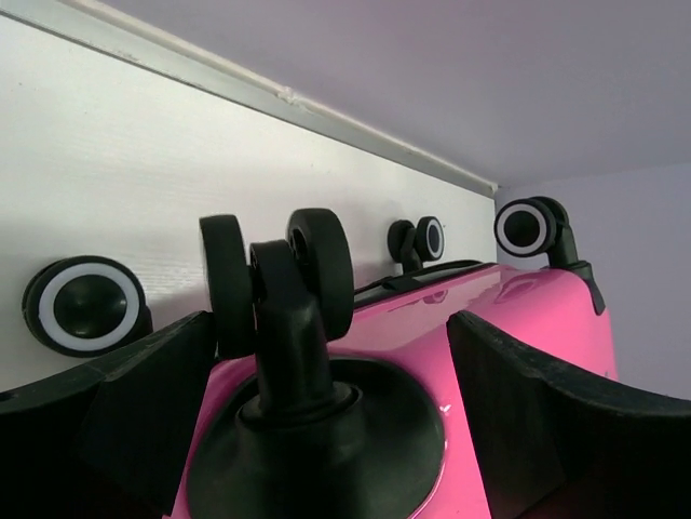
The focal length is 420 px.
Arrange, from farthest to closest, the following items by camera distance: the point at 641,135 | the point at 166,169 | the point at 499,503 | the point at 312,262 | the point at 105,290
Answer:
the point at 641,135 → the point at 166,169 → the point at 105,290 → the point at 312,262 → the point at 499,503

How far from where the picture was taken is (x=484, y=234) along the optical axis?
0.74 meters

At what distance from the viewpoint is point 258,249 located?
146mm

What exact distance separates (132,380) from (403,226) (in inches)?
17.00

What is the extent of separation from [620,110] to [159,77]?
1.518 feet

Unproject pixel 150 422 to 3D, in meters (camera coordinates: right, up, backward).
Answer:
(-0.047, -0.039, -0.100)

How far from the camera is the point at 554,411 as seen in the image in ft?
0.24

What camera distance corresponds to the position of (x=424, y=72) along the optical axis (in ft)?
1.24

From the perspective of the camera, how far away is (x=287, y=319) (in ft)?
0.40

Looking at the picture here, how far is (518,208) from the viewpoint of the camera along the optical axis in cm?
34.6

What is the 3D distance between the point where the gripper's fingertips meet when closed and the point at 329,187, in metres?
0.30

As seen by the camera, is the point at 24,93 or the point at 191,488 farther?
the point at 24,93

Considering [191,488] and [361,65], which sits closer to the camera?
[191,488]

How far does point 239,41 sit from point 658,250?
688mm

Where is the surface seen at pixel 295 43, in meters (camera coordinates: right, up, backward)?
(-0.041, 0.171, -0.331)

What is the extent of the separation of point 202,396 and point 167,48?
285 millimetres

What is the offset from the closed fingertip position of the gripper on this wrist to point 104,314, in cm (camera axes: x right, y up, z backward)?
(-12.1, -1.1, -6.9)

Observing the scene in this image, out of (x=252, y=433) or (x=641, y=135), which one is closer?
(x=252, y=433)

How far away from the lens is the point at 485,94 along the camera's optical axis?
16.51 inches

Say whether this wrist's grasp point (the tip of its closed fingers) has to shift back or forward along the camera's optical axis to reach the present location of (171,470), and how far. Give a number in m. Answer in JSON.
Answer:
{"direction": "back", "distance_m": 0.039}

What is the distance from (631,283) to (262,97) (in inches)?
25.59

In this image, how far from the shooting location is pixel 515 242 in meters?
0.35

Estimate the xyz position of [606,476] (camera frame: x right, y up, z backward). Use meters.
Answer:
(0.038, -0.031, -0.060)

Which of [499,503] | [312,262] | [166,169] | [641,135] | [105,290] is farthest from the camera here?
[641,135]

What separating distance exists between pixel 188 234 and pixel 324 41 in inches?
7.15

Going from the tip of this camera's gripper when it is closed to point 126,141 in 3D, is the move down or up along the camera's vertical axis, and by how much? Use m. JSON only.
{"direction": "up", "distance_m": 0.096}

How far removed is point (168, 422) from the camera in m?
0.11
